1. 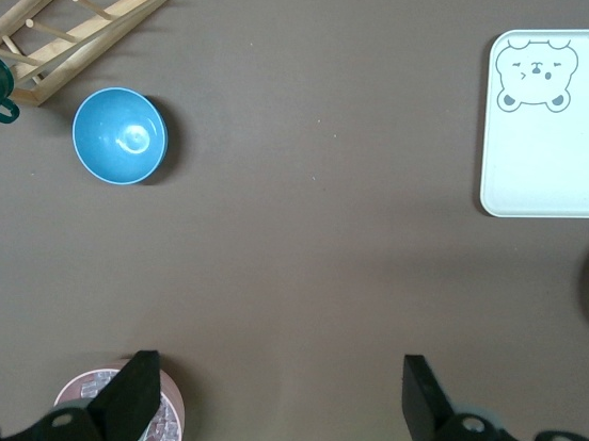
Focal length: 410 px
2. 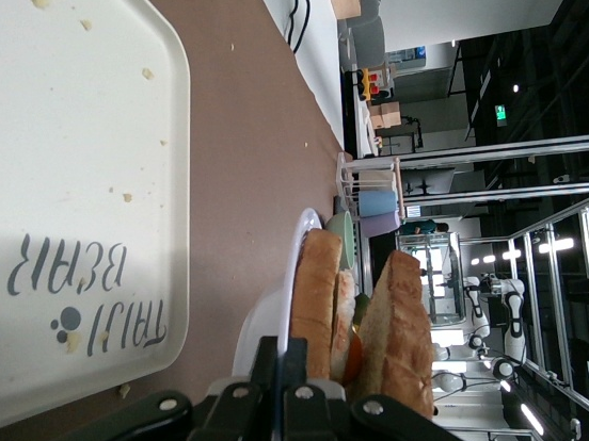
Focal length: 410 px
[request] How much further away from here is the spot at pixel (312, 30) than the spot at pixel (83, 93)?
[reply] 0.768 m
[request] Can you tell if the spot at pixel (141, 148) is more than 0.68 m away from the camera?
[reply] No
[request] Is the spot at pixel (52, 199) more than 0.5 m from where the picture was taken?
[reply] No
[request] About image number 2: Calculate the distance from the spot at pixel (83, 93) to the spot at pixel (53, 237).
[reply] 0.091 m
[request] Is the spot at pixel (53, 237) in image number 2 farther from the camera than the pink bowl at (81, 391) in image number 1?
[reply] No
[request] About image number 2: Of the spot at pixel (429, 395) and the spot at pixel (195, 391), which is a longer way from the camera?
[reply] The spot at pixel (195, 391)
